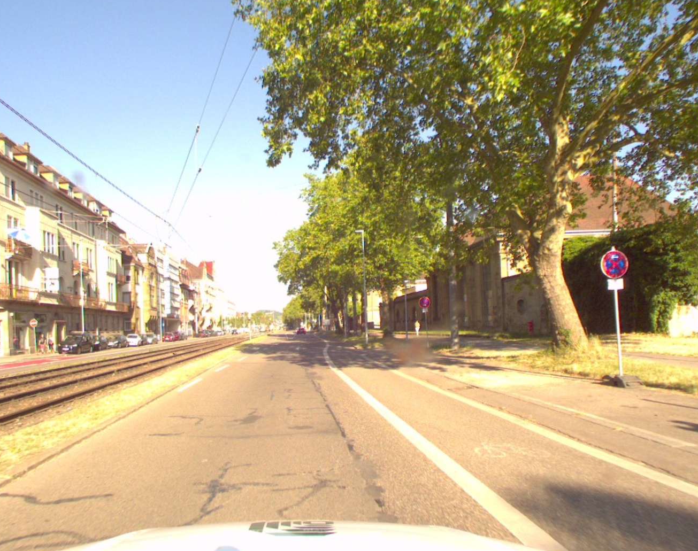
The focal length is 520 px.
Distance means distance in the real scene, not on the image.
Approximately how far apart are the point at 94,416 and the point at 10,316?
125 ft

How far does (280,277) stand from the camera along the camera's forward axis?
77140mm

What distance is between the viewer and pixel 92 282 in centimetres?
5784

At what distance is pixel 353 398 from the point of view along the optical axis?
11.0 m

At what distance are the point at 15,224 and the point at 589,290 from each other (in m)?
43.1

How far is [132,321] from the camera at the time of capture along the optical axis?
74337 millimetres

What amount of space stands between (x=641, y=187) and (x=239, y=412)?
68.3ft

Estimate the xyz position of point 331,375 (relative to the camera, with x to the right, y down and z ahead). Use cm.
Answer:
(-67, 319, 1653)

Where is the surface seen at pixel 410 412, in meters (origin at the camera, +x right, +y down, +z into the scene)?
(1.04, 2.44, 9.33)

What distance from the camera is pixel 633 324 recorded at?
28705mm

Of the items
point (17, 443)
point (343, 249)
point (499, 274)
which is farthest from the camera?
point (499, 274)

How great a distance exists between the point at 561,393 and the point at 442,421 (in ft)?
12.8

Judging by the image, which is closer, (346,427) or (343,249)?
(346,427)

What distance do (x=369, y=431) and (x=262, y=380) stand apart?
7.88 metres

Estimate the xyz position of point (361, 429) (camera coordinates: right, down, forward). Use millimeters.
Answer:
(141, 2261, 7607)

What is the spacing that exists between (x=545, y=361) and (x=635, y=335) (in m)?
13.2

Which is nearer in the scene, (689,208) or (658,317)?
(689,208)

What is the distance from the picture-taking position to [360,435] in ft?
23.6

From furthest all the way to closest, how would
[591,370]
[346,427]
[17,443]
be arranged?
[591,370], [346,427], [17,443]

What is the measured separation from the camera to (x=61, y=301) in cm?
4909

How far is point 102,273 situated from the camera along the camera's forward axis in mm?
59817

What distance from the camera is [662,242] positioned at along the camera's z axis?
2663 centimetres

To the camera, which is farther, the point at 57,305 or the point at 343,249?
the point at 57,305
